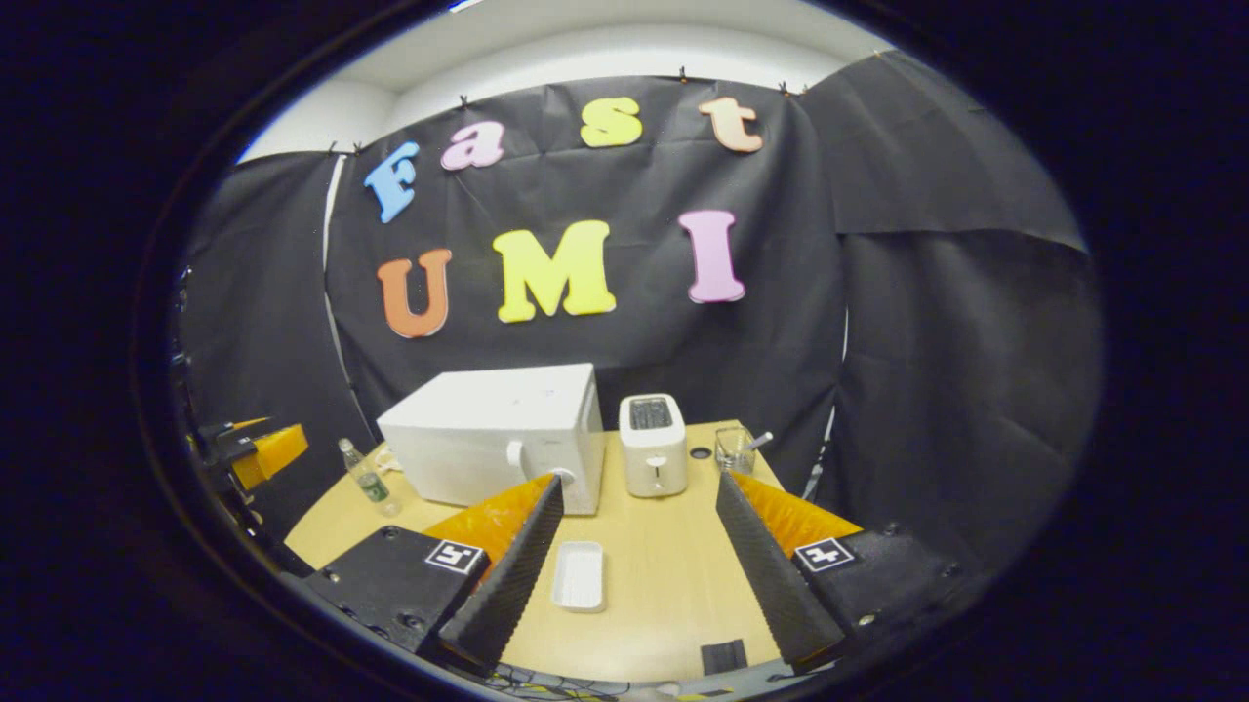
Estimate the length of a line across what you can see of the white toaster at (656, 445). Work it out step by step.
True size ≈ 11.0 cm
Edge pixels: (624, 447), (685, 445)
Size in the image = √((685 - 624)² + (447 - 445)²) = 61 px
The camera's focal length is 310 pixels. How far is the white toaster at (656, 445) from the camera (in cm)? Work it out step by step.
Depth = focal length · true size / size in the image = 310 · 11.0 / 61 = 55.9 cm
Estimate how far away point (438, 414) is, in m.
0.485
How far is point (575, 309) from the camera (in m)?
0.887
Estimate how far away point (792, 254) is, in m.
0.816
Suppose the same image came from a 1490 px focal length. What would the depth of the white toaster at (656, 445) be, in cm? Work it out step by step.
Depth = focal length · true size / size in the image = 1490 · 11.0 / 61 = 268.7 cm
